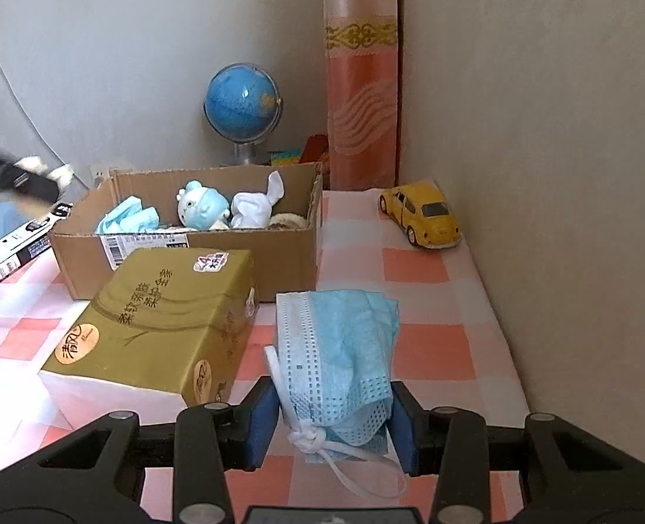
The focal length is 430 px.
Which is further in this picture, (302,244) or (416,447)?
(302,244)

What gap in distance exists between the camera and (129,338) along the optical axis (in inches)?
8.66

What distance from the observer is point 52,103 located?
122.7cm

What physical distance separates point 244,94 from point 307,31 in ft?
0.971

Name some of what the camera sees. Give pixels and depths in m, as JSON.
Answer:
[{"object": "tissue pack", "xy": [160, 319], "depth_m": 0.232}, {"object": "checked tablecloth", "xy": [423, 296], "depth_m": 0.342}, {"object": "blue plush toy", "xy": [200, 205], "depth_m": 0.395}, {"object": "blue face mask", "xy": [341, 355], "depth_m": 0.136}]

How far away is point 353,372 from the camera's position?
130 millimetres

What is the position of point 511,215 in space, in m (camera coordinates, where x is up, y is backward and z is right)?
(0.035, -0.297, 0.137)

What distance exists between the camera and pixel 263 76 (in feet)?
3.510

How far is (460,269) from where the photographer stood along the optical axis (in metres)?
0.372

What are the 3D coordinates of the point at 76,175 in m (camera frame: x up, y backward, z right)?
(0.317, -1.368, -0.878)

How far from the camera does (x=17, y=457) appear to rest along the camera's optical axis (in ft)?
0.693

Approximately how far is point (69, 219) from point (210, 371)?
227 millimetres

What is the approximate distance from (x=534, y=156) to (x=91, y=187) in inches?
59.11

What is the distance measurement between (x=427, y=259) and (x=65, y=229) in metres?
0.327

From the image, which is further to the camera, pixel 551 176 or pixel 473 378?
pixel 473 378

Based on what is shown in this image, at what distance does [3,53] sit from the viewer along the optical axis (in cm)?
110.8

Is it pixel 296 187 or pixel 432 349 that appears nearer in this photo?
pixel 432 349

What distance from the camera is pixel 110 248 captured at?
0.317 metres
